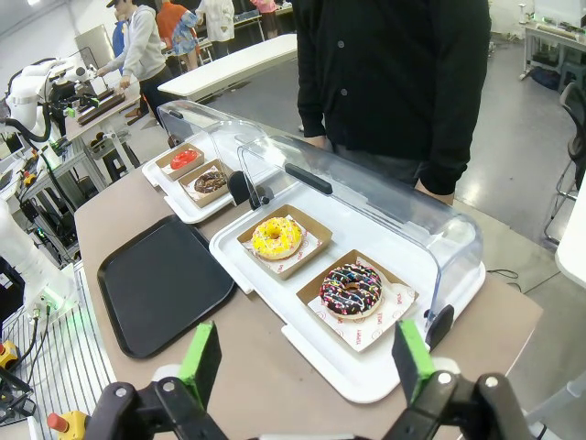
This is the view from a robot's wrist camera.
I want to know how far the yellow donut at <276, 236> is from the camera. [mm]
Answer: About 623 mm.
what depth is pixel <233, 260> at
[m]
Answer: About 0.624 m.
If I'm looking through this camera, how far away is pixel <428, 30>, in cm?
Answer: About 45.0 cm.
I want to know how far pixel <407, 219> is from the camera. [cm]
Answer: About 36.3 cm.
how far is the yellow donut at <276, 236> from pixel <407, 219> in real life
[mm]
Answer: About 307 mm.
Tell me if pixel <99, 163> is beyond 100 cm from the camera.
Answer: Yes.
